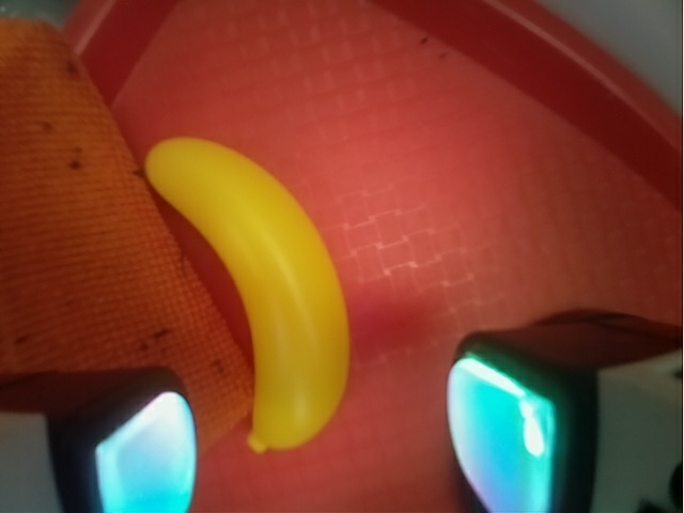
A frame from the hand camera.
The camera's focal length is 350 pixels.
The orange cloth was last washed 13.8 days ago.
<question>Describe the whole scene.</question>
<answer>A yellow toy banana lies on a red tray with a woven-looking texture, next to an orange cloth with dark specks. Two dark gripper fingers with glossy, glowing teal pads reach in from the lower left and lower right.</answer>
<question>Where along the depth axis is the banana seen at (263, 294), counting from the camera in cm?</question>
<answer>8.4</answer>
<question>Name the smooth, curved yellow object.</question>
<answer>A toy banana</answer>
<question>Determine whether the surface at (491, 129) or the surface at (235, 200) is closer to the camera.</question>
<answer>surface at (235, 200)</answer>
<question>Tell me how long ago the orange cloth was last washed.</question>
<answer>13.8 days ago</answer>
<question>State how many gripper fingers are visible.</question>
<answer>Two</answer>
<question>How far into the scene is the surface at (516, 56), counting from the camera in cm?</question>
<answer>10.2</answer>
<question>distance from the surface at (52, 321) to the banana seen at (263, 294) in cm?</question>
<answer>4.6</answer>
